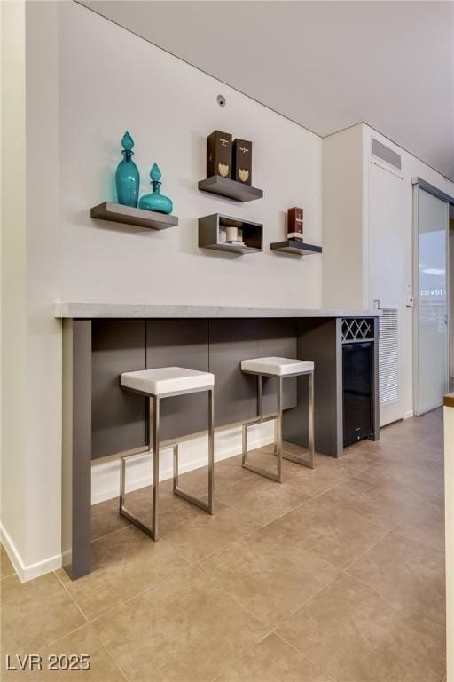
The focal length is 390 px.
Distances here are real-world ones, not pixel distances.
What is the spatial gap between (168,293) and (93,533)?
141 cm

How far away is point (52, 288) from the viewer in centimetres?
166

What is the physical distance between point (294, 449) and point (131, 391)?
1592 mm

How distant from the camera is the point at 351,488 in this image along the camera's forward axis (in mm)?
2400

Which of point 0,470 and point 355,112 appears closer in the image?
point 0,470

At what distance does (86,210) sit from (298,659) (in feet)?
7.10

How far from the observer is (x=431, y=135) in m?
3.69

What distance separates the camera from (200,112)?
8.87ft

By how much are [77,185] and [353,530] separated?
2271 mm

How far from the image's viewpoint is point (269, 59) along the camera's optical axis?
8.55 ft

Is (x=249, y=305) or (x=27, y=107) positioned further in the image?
(x=249, y=305)

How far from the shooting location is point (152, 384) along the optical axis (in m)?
1.85

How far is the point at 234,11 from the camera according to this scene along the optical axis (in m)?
2.20

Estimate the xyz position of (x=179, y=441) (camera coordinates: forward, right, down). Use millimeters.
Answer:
(2379, -287, 609)

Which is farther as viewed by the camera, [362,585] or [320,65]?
[320,65]

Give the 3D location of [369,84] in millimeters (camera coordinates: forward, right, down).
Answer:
(2922, 1057, -1900)

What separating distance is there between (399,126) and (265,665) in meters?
3.97

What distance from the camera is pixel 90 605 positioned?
4.71 ft

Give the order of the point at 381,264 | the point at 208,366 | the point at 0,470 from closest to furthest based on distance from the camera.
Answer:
the point at 0,470, the point at 208,366, the point at 381,264

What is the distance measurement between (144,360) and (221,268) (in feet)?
3.27

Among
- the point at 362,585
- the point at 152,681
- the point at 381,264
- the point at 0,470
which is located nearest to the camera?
the point at 152,681

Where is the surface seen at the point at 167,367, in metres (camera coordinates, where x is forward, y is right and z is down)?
(2.31, -0.35, 0.15)

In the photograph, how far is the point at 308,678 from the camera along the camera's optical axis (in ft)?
3.75
